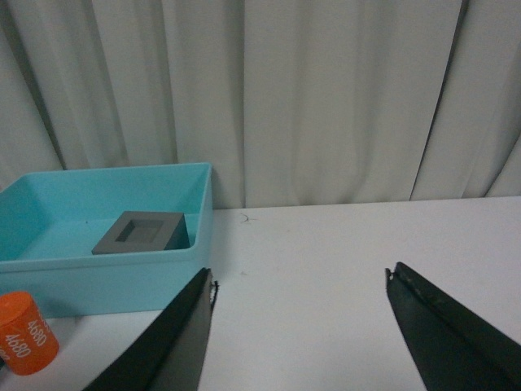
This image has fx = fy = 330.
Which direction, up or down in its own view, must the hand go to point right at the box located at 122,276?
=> down
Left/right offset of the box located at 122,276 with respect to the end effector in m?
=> left 0.168
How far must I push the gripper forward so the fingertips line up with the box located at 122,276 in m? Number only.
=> 0.201
